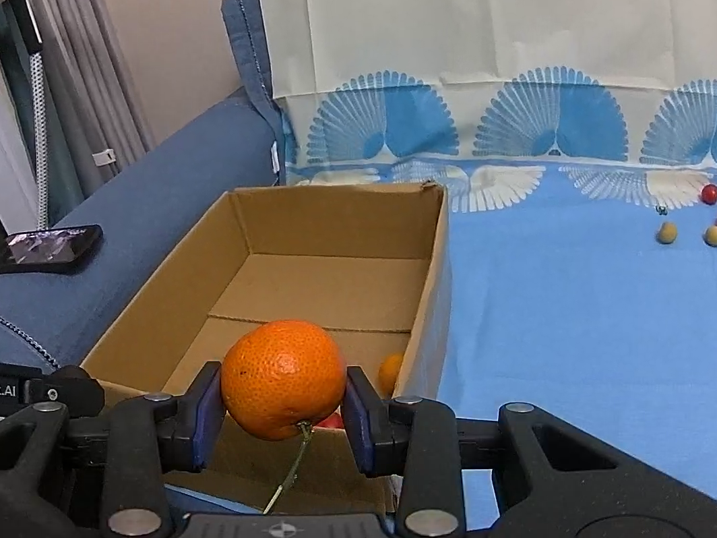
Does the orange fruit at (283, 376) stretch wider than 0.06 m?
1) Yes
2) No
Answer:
2) No
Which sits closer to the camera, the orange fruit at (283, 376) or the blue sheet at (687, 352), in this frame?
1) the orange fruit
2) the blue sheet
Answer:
1) the orange fruit
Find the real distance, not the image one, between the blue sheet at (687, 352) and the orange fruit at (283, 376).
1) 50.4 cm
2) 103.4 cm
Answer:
1) 50.4 cm
